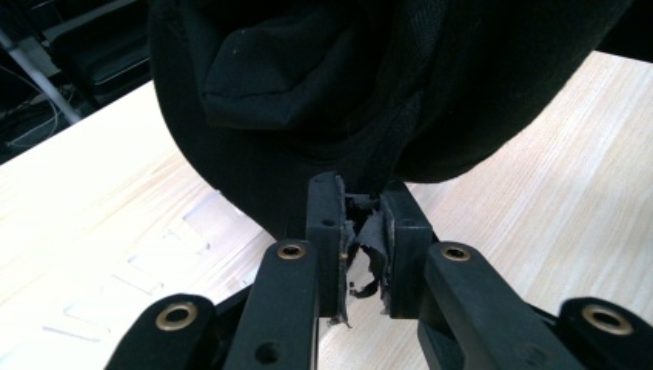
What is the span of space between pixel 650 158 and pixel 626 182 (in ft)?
0.13

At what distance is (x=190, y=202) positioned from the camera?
310 mm

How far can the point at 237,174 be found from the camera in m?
0.20

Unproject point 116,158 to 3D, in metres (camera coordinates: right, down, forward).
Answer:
(-0.230, -0.030, 0.362)

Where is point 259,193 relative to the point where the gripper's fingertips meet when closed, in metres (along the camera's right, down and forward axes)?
(-0.049, -0.003, 0.083)

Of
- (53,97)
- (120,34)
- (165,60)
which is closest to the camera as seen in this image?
(165,60)

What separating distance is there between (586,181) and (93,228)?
430 millimetres

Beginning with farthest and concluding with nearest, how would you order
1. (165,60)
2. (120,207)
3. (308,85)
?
(120,207)
(165,60)
(308,85)

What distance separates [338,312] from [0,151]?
6.264 ft

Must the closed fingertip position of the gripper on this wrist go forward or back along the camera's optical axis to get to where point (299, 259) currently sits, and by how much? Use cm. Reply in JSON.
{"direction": "back", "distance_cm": 4.2}

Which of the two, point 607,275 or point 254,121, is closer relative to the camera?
point 254,121

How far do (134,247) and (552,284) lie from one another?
0.32 metres

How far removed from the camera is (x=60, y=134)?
1.318ft

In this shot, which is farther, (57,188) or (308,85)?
(57,188)

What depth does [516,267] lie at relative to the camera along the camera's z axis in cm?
23.5

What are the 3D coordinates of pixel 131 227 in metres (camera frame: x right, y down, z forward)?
(-0.175, 0.038, 0.299)

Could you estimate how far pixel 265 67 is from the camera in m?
0.14

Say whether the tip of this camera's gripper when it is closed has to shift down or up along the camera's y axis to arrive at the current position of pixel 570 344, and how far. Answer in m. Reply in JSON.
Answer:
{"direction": "down", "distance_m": 0.019}

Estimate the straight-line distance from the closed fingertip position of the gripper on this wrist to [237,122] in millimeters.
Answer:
74

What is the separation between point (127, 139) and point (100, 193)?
0.08m

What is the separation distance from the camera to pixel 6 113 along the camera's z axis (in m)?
1.45

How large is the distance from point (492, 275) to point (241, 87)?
127 millimetres

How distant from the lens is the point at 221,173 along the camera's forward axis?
0.21 m

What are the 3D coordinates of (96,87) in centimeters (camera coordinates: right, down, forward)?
(-66.9, -28.5, 96.2)

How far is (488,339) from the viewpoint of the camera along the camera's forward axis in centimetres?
5.1

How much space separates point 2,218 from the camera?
1.067 ft
